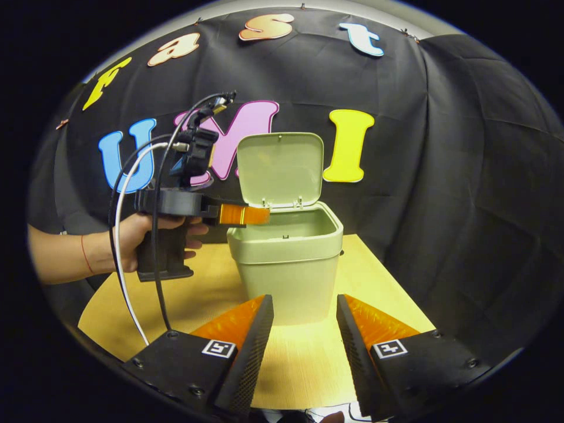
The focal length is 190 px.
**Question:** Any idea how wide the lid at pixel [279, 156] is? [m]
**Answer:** about 0.193 m

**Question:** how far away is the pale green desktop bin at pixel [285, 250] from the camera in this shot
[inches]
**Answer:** about 10.9 in

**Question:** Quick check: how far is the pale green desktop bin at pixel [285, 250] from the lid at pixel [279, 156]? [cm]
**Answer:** about 24.2 cm

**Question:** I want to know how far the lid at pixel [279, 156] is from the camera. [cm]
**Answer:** about 39.5 cm

